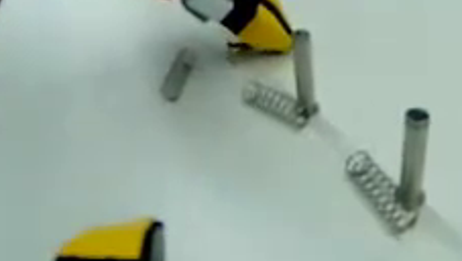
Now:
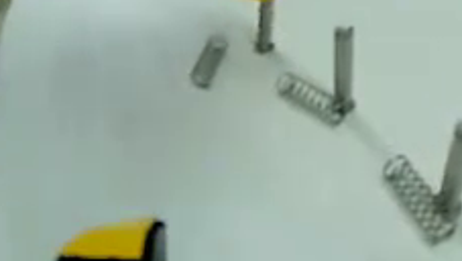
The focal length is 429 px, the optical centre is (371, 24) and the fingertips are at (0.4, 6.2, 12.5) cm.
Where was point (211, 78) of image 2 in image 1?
[180, 91]
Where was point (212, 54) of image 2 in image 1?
[181, 69]
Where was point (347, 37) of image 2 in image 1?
[303, 40]
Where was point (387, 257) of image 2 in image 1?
[353, 249]
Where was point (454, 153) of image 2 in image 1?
[408, 141]
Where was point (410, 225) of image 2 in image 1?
[373, 217]
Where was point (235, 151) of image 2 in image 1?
[205, 158]
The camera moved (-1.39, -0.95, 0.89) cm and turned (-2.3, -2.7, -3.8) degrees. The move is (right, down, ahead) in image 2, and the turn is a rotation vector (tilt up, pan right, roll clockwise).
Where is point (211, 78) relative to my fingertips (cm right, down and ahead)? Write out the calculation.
In image 1: (180, 91)
Lens distortion: too large to triangulate
Depth by eye ≈ 28.7 cm
Right of the camera ≈ -11.3 cm
Down from the camera ≈ 3.8 cm
From the fingertips = (right, down, depth) - fingertips = (-11.3, 3.8, 28.7) - (0.4, 6.2, 12.5) = (-11.7, -2.4, 16.2) cm
Between the fingers? no
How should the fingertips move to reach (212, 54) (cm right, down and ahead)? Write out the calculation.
In image 1: (181, 69)
Lens distortion: too large to triangulate
Depth by eye ≈ 30.6 cm
Right of the camera ≈ -11.9 cm
Down from the camera ≈ 2.2 cm
From the fingertips = (right, down, depth) - fingertips = (-11.9, 2.2, 30.6) - (0.4, 6.2, 12.5) = (-12.3, -4.0, 18.1) cm
Between the fingers? no
